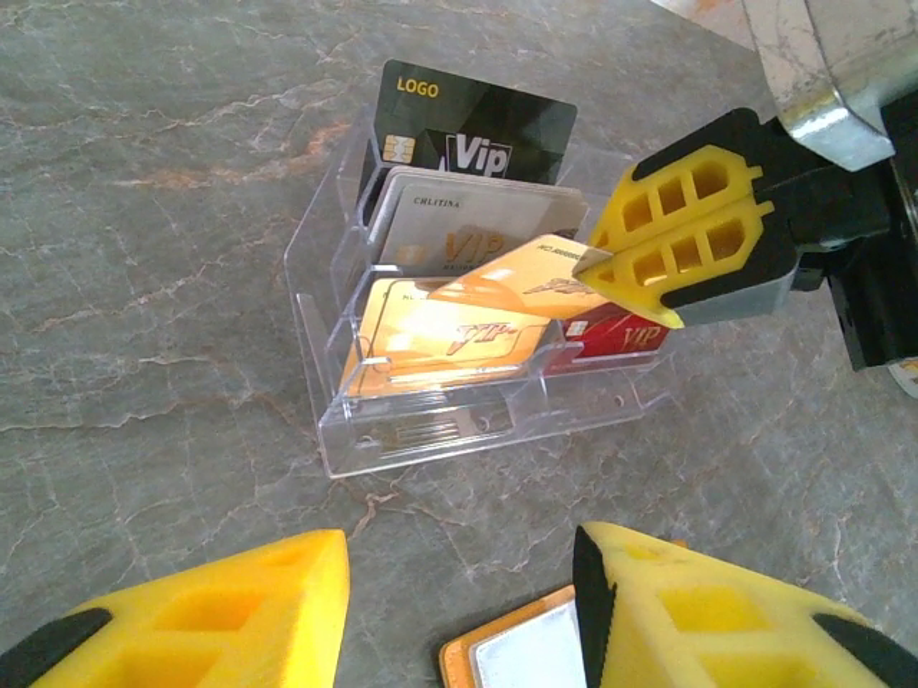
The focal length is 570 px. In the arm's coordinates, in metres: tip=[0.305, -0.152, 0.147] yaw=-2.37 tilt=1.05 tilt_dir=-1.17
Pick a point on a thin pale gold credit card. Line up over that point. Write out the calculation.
Thin pale gold credit card: at (524, 271)
Spot straight below the gripper: (255, 600)
Offset right in the image ≈ 0.055 m
Offset up in the image ≈ 0.104 m
Image right, in the arm's axes = (cos(yaw), sin(yaw)) = (cos(-2.37), sin(-2.37)) = (-0.717, -0.697)
Image up, in the arm's axes = (-sin(yaw), cos(yaw)) = (0.697, -0.717)
Move = offset right · image right + offset up · image up = 0.055 · (-0.717, -0.697) + 0.104 · (0.697, -0.717) = (0.033, -0.113) m
Goal = tip + move = (0.305, -0.152) + (0.033, -0.113) = (0.338, -0.265) m
Length of the move = √(0.033² + (-0.113)²) = 0.118 m
Lined up to begin with (within 0.02 m)? 0.118 ≥ 0.02, so no
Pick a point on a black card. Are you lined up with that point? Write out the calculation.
Black card: at (481, 136)
Spot straight below the gripper: (255, 600)
Offset right in the image ≈ 0.032 m
Offset up in the image ≈ 0.149 m
Image right, in the arm's axes = (cos(yaw), sin(yaw)) = (cos(-2.37), sin(-2.37)) = (-0.717, -0.697)
Image up, in the arm's axes = (-sin(yaw), cos(yaw)) = (0.697, -0.717)
Move = offset right · image right + offset up · image up = 0.032 · (-0.717, -0.697) + 0.149 · (0.697, -0.717) = (0.081, -0.129) m
Goal = tip + move = (0.305, -0.152) + (0.081, -0.129) = (0.386, -0.281) m
Length of the move = √(0.081² + (-0.129)²) = 0.152 m
Lined up (within 0.02 m)? 0.152 ≥ 0.02, so no
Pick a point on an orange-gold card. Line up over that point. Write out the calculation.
Orange-gold card: at (432, 344)
Spot straight below the gripper: (255, 600)
Offset right in the image ≈ 0.042 m
Offset up in the image ≈ 0.090 m
Image right, in the arm's axes = (cos(yaw), sin(yaw)) = (cos(-2.37), sin(-2.37)) = (-0.717, -0.697)
Image up, in the arm's axes = (-sin(yaw), cos(yaw)) = (0.697, -0.717)
Move = offset right · image right + offset up · image up = 0.042 · (-0.717, -0.697) + 0.090 · (0.697, -0.717) = (0.033, -0.094) m
Goal = tip + move = (0.305, -0.152) + (0.033, -0.094) = (0.338, -0.246) m
Length of the move = √(0.033² + (-0.094)²) = 0.100 m
Lined up to begin with (within 0.02 m)? 0.100 ≥ 0.02, so no
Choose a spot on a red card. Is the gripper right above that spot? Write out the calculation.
Red card: at (620, 338)
Spot straight below the gripper: (255, 600)
Offset right in the image ≈ 0.150 m
Offset up in the image ≈ 0.123 m
Image right, in the arm's axes = (cos(yaw), sin(yaw)) = (cos(-2.37), sin(-2.37)) = (-0.717, -0.697)
Image up, in the arm's axes = (-sin(yaw), cos(yaw)) = (0.697, -0.717)
Move = offset right · image right + offset up · image up = 0.150 · (-0.717, -0.697) + 0.123 · (0.697, -0.717) = (-0.022, -0.193) m
Goal = tip + move = (0.305, -0.152) + (-0.022, -0.193) = (0.283, -0.345) m
Length of the move = √((-0.022)² + (-0.193)²) = 0.194 m
Lined up (within 0.02 m)? 0.194 ≥ 0.02, so no
